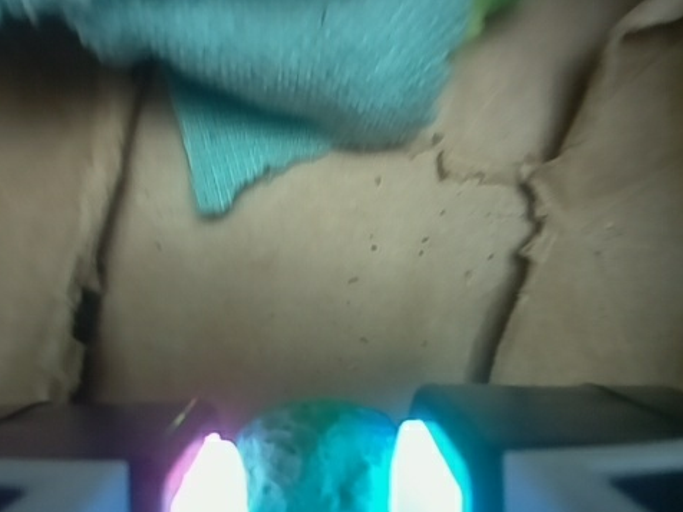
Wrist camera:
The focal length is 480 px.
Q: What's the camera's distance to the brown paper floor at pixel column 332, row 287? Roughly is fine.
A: About 12 centimetres
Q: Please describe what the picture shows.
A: The picture shows a teal cloth lying on a torn, brown, paper-like surface, with a rounded teal-green object between brightly lit gripper jaws at the bottom edge.
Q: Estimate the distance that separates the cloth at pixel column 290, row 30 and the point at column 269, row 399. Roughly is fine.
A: About 8 centimetres
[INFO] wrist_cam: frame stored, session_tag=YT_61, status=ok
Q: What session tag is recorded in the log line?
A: The recorded session tag is YT_61.
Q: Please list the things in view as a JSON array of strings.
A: ["teal cloth", "brown paper-like surface", "gripper jaws", "rounded teal-green object"]
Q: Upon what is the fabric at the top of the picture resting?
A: The fabric is resting on a torn, brown, paper-like surface.
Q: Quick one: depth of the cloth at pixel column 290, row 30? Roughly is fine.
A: About 8 centimetres
